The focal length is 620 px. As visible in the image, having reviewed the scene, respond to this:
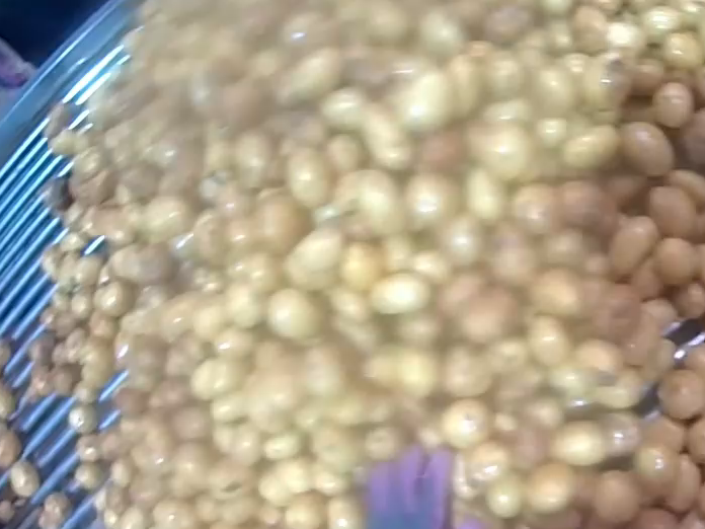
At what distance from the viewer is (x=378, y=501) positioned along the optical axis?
1.612 ft

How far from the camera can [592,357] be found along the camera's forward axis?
43.1cm

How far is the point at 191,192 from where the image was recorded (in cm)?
58.2

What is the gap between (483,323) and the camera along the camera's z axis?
0.458 m

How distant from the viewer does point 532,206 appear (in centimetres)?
42.8

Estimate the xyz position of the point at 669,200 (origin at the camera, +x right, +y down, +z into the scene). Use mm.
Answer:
(255, -56, 458)

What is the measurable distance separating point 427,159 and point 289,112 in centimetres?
12.4

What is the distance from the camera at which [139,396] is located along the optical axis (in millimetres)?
612

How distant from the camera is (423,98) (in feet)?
1.503

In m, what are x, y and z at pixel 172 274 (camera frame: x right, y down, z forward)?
(-0.177, 0.008, 0.589)

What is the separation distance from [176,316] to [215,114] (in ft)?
0.635

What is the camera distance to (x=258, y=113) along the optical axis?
1.663 ft

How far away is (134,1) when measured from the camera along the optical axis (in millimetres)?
757

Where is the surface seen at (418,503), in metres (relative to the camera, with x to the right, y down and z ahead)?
(0.046, 0.185, 0.460)
